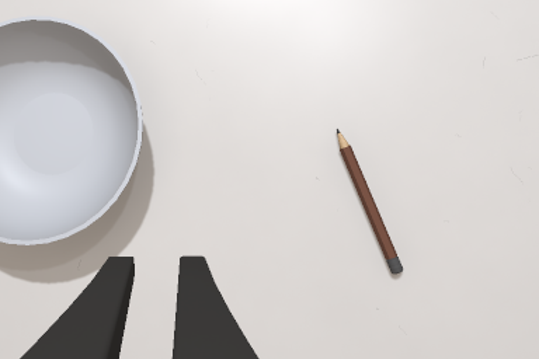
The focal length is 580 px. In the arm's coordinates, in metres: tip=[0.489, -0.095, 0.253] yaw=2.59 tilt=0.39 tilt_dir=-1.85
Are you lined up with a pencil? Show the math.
Pencil: at (369, 205)
Where the gripper would land: (230, 212)
Gap right in the picture: about 0.098 m
Gap up in the picture: about 0.006 m
Picture right, in the arm's axes = (cos(yaw), sin(yaw)) = (cos(2.59), sin(2.59)) = (-0.852, 0.524)
Picture up, in the arm's axes = (-sin(yaw), cos(yaw)) = (-0.524, -0.852)
Move = gap right * picture right + gap up * picture up = 0.098 * (-0.852, 0.524) + 0.006 * (-0.524, -0.852) = (-0.087, 0.046) m
Goal = tip + move = (0.489, -0.095) + (-0.087, 0.046) = (0.402, -0.049) m
Distance to move = sqrt((-0.087)^2 + 0.046^2) = 0.098 m
Lined up (within 0.02 m)? 0.098 >= 0.02, so no
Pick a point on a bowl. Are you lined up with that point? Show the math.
Bowl: at (31, 129)
Where the gripper would land: (230, 212)
Gap right in the picture: about -0.154 m
Gap up in the picture: about 0.064 m
Picture right, in the arm's axes = (cos(yaw), sin(yaw)) = (cos(2.59), sin(2.59)) = (-0.852, 0.524)
Picture up, in the arm's axes = (-sin(yaw), cos(yaw)) = (-0.524, -0.852)
Move = gap right * picture right + gap up * picture up = -0.154 * (-0.852, 0.524) + 0.064 * (-0.524, -0.852) = (0.098, -0.135) m
Goal = tip + move = (0.489, -0.095) + (0.098, -0.135) = (0.587, -0.230) m
Distance to move = sqrt(0.098^2 + (-0.135)^2) = 0.167 m
Lined up (within 0.02 m)? 0.167 >= 0.02, so no
